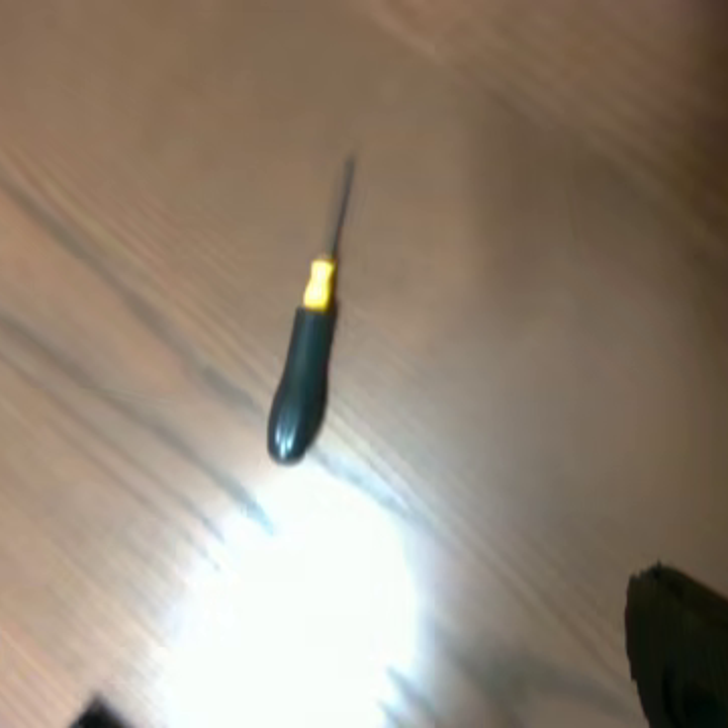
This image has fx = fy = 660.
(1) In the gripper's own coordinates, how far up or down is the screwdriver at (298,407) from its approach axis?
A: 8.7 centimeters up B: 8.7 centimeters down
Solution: B
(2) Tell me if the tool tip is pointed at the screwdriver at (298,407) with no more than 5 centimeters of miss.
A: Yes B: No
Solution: B
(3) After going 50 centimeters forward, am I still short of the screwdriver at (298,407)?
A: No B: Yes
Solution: A
